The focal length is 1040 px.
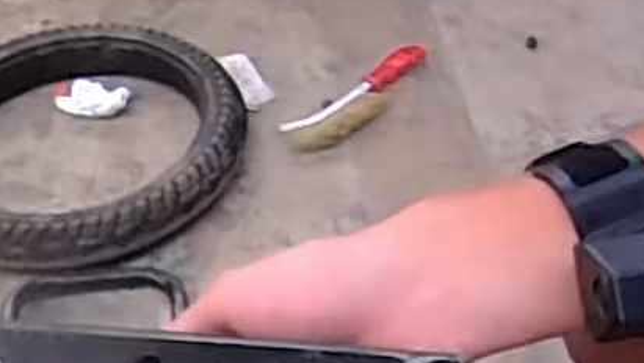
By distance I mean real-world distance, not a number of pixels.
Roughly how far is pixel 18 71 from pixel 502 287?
0.932 m

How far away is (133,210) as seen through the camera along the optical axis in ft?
3.309

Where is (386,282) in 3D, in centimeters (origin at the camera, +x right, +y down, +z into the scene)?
(2.3, 3.5, 36.7)

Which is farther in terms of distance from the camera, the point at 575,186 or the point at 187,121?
the point at 187,121

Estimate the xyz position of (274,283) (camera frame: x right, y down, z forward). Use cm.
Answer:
(-1.6, 3.6, 37.1)

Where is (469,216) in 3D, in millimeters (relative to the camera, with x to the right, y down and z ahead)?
(53, 13, 375)

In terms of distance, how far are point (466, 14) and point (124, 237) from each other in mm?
579

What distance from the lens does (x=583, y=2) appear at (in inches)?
54.44

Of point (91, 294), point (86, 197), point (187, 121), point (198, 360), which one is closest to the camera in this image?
point (198, 360)

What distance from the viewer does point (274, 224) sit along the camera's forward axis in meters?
1.072

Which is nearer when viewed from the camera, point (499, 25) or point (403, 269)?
point (403, 269)

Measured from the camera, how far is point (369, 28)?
1324mm

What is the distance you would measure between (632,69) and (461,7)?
0.778ft

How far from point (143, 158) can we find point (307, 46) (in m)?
0.272

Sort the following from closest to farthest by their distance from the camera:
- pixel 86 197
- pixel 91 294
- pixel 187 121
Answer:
pixel 91 294, pixel 86 197, pixel 187 121

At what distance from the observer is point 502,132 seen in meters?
1.161

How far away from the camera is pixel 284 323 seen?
1.209 ft

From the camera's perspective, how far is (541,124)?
1.168 meters

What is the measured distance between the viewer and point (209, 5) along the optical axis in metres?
1.338

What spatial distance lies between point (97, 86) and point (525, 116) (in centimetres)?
49.2

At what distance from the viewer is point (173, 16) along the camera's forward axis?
1312 mm

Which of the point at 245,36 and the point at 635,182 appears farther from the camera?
the point at 245,36

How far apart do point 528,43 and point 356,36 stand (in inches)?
8.56
